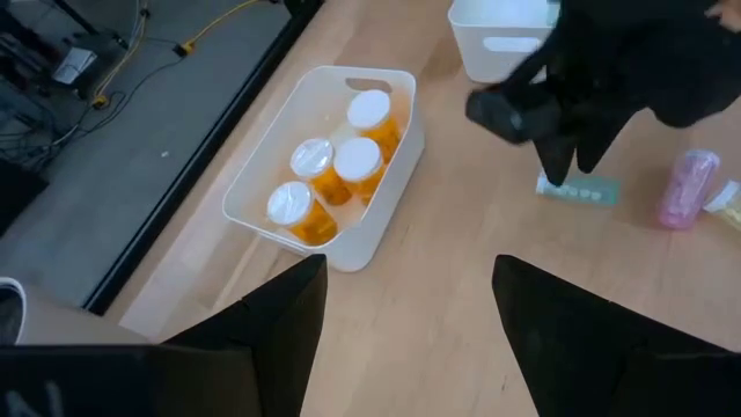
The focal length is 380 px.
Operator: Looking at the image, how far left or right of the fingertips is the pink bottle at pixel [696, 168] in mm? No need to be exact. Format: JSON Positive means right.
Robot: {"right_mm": 246}
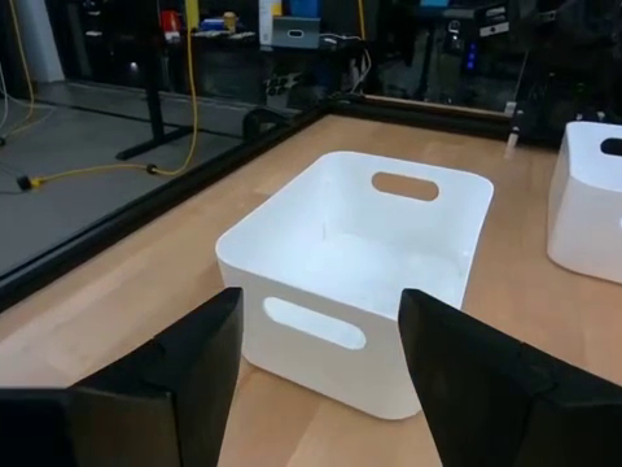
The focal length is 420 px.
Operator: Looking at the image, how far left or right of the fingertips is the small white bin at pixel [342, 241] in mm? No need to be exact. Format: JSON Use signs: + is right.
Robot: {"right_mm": 43}
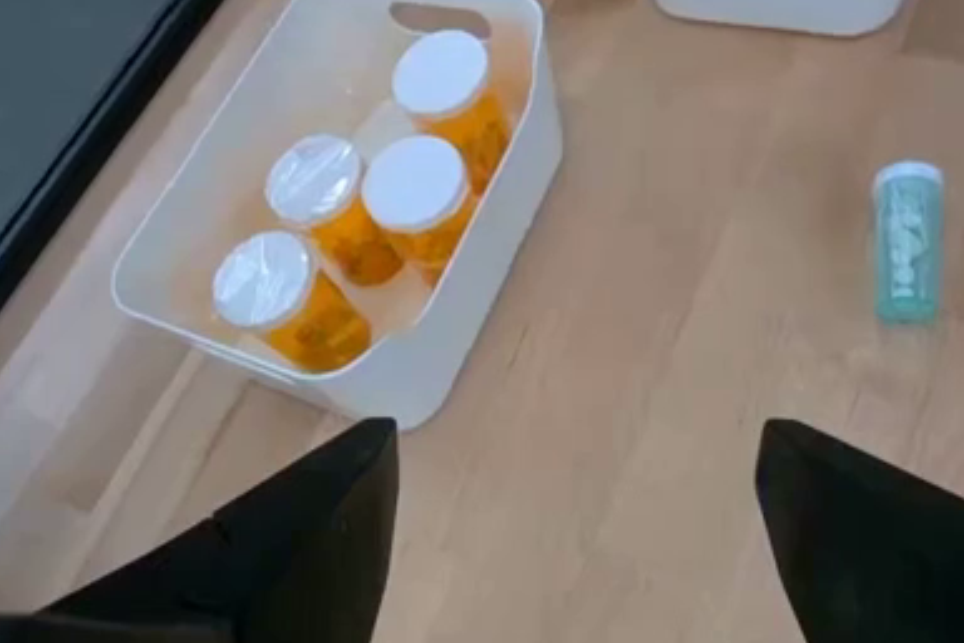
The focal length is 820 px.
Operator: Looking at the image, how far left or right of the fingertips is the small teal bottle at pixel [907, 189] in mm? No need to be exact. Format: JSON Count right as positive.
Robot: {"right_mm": 157}
